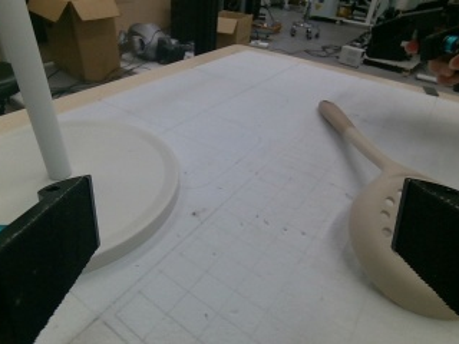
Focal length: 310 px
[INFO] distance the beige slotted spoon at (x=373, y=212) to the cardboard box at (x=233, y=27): 2605 millimetres
